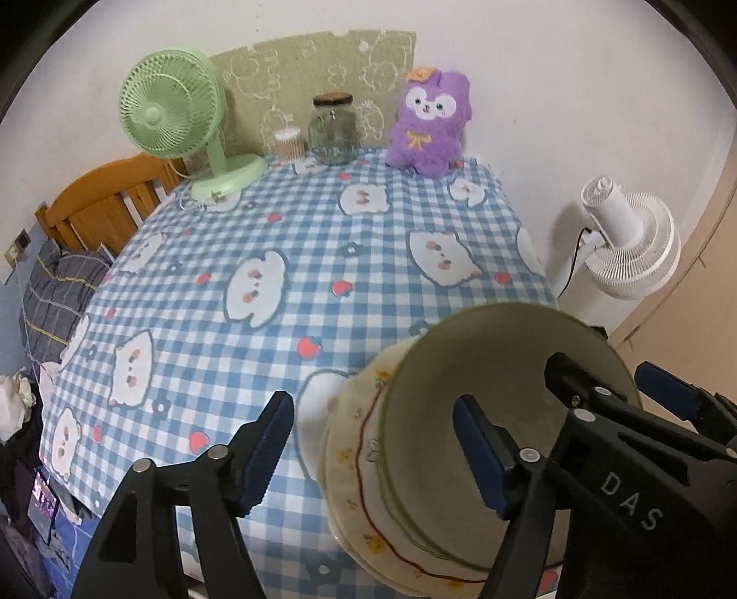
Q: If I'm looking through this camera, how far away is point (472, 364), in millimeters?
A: I'd say 137 millimeters.
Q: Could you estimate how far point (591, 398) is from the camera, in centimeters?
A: I'd estimate 7.3 centimeters.
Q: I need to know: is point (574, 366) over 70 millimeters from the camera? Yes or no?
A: Yes
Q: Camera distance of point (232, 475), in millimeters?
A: I'd say 64 millimeters.
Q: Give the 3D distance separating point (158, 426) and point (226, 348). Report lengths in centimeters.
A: Looks like 11.4 centimeters.
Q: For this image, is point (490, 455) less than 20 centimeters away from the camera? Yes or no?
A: Yes
